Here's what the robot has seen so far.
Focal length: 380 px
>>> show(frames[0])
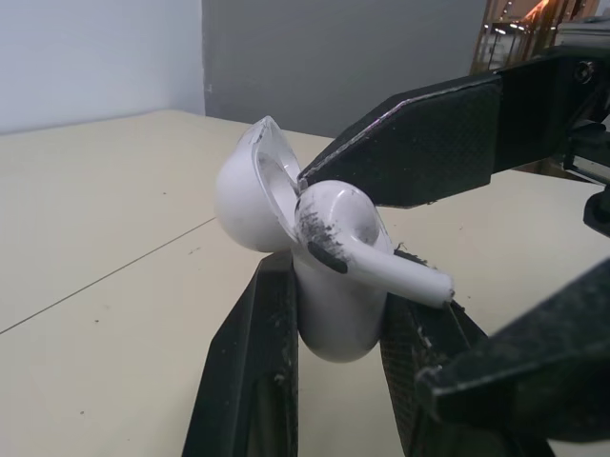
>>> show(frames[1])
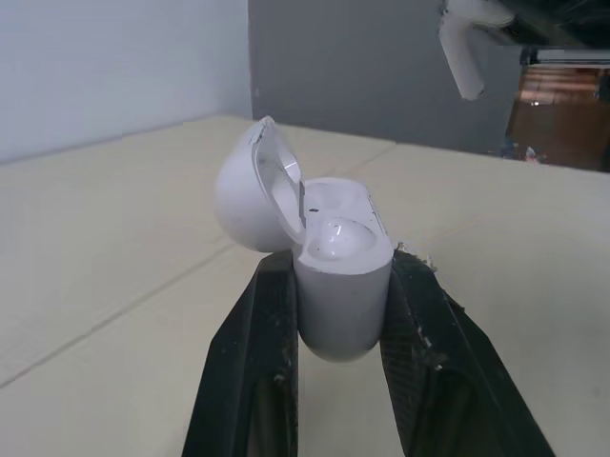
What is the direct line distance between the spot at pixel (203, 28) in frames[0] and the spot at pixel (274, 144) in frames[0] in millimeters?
858
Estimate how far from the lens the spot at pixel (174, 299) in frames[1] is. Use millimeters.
256
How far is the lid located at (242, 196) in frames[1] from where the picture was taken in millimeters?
74
